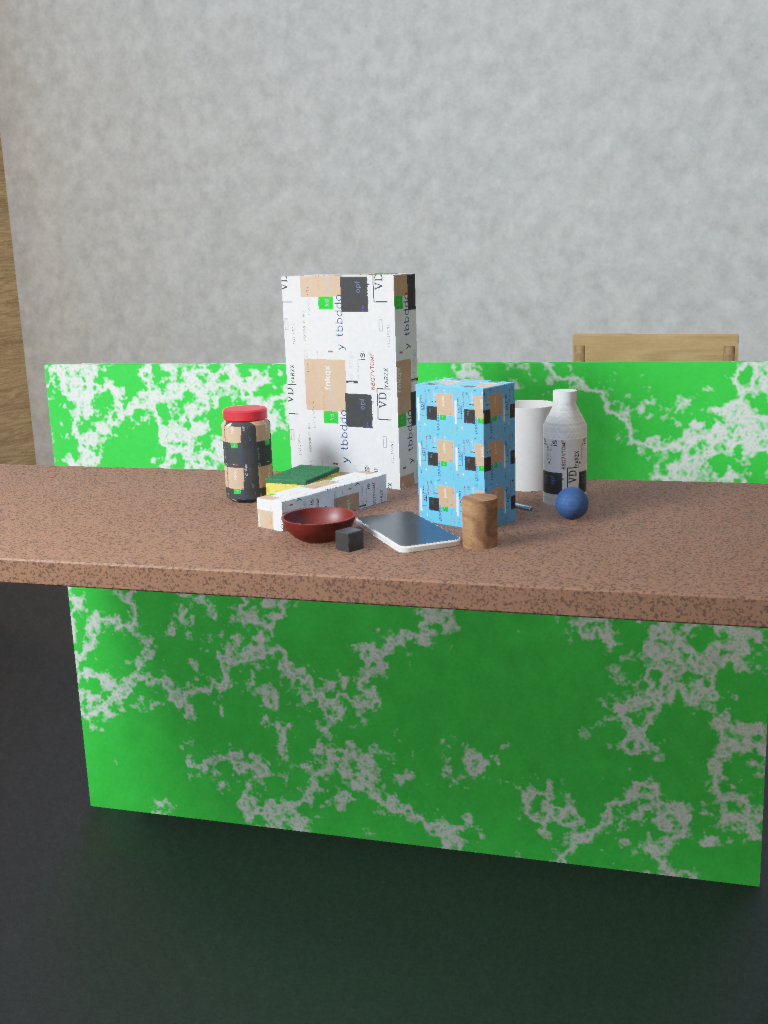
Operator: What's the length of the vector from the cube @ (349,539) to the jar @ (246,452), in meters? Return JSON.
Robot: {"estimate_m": 0.30}
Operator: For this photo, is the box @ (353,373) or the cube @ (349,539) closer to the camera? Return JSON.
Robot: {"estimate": "cube"}
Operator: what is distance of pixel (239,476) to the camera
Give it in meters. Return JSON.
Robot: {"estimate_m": 1.51}
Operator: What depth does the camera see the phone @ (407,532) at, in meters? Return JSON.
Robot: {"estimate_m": 1.31}
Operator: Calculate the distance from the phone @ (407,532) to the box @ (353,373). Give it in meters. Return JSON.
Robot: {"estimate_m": 0.34}
